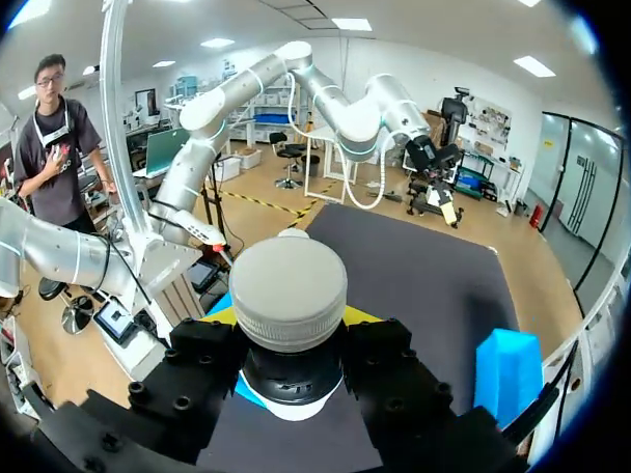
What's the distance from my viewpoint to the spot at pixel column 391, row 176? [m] 3.44 m
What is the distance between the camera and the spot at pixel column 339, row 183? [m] 2.94 m
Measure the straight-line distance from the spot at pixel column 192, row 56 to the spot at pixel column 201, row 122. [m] 5.81 m
